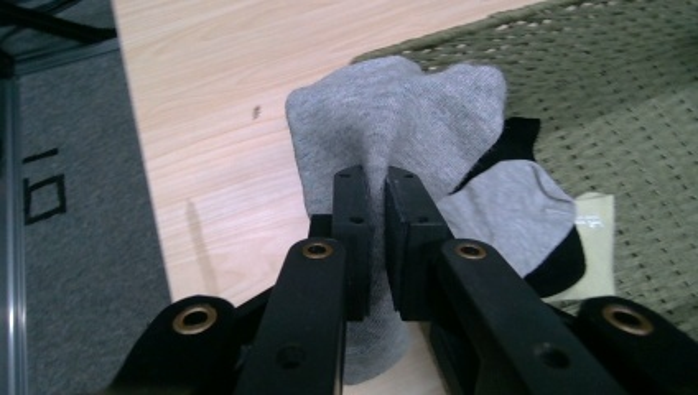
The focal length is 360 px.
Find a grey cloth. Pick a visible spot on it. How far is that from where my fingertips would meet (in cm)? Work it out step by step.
Where the fingertips would meet: pixel (381, 218), depth ≈ 11.2 cm
Grey cloth: pixel (509, 211), depth ≈ 25.9 cm
Forward = object depth − fingertip depth = 25.9 − 11.2 = 14.7 cm
Right of the fingertips ≈ 10.7 cm
Down from the fingertips ≈ 0.4 cm
Total distance = √(forward² + right² + down²) = √(14.7² + 10.7² + 0.4²) = 18.2 cm
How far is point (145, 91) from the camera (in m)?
0.349
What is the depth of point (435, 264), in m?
0.080
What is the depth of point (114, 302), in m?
0.893
